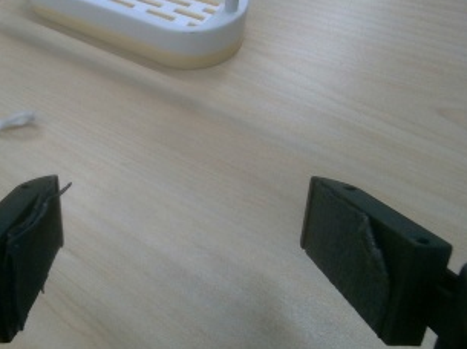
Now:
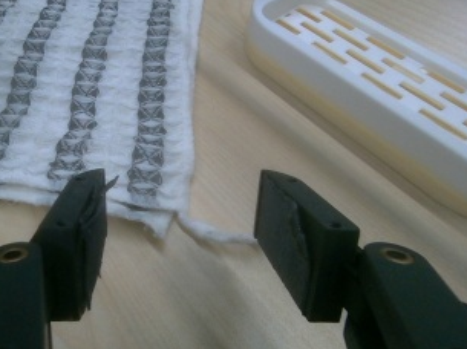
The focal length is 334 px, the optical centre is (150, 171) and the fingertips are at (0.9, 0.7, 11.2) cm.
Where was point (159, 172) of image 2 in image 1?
out of view
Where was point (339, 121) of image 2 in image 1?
[98, 34]
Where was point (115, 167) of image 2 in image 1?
out of view
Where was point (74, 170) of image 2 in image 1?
out of view
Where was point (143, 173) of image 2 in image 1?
out of view
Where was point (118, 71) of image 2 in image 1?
out of view
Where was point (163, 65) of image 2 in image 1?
out of view
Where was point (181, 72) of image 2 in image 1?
out of view
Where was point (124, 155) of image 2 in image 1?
out of view
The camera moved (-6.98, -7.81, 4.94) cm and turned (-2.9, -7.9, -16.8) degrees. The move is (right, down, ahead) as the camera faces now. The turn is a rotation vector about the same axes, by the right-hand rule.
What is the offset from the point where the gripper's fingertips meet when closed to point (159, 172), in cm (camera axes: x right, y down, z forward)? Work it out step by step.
Match in image 1: out of view, so can't triangulate
Estimated depth ≈ 14.8 cm
Right of the camera = (x - centre x) * depth / focal length = (159 - 150) * 14.8 / 334 = 0.4 cm
Down from the camera = (y - centre y) * depth / focal length = (172 - 171) * 14.8 / 334 = 0.0 cm
From the fingertips = (right, down, depth) - fingertips = (0.4, 0.0, 14.8) - (0.9, 0.7, 11.2) = (-0.5, -0.7, 3.6) cm
If I closed now, would that point be between the fingertips? no
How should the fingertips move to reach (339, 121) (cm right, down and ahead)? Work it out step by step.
Match in image 1: (98, 34)
Lens distortion: small
With the camera's turn undone = (98, 34) rotated by (2.9, 7.9, 16.8) degrees = (188, 12)
Disparity in x = 188 - 339 = -151 px
Pixels from centre = 188 - 150 = 38 px
Depth = (focal length * move right - pixels from centre * move ahead) / disparity = (334 * (-6.98) - 38 * 4.94) / (-151) = (-2331.32 - 187.72) / (-151) = -2519.04 / (-151) = 16.7 cm
Right of the camera = (x - centre x) * depth / focal length = (339 - 150) * 16.7 / 334 = 9.4 cm
Down from the camera = (y - centre y) * depth / focal length = (121 - 171) * 16.7 / 334 = -2.5 cm
From the fingertips = (right, down, depth) - fingertips = (9.4, -2.5, 16.7) - (0.9, 0.7, 11.2) = (8.5, -3.2, 5.5) cm
If I closed now, would that point be between the fingertips? no
